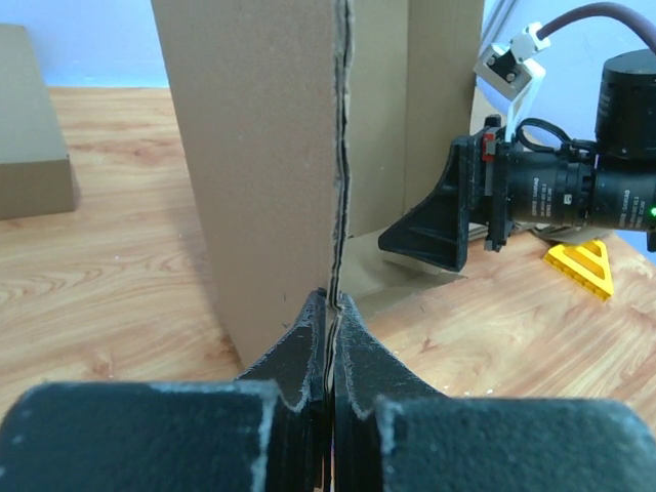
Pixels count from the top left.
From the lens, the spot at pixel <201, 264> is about 42.1cm away.
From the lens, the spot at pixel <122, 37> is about 58.0cm away.
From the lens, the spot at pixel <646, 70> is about 25.3cm away.
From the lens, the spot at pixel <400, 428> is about 3.4cm away.
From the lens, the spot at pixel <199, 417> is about 3.2cm away.
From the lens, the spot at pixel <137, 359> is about 33.7cm away.
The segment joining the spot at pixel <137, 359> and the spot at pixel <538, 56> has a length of 87.8cm.
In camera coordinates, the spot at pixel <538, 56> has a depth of 84.8cm.
